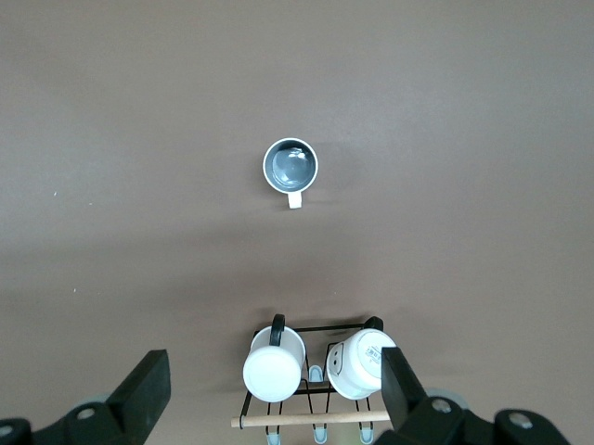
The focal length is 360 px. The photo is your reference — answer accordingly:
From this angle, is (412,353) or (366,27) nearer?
(366,27)

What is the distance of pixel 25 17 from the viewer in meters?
0.607

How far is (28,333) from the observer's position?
706mm

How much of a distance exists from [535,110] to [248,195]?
1.669ft

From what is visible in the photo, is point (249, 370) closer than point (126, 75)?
Yes

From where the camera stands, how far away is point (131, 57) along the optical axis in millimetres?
611

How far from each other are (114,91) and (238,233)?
1.078ft

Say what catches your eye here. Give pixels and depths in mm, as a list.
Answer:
- mug rack [312,375]: 543 mm

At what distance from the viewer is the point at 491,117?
601mm

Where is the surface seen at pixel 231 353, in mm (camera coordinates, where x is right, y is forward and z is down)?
(-132, 695, 252)

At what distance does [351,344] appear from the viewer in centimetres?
53.7

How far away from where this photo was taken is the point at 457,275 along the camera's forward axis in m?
0.649

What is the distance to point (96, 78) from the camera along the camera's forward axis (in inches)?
24.37

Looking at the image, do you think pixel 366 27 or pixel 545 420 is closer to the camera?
pixel 545 420

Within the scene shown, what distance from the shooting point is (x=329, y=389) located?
0.672 metres

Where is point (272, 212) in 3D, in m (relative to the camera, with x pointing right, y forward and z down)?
(-0.048, 0.645, -0.020)

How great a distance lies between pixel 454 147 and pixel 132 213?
1.918 ft

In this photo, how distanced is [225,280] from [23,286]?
39.7cm
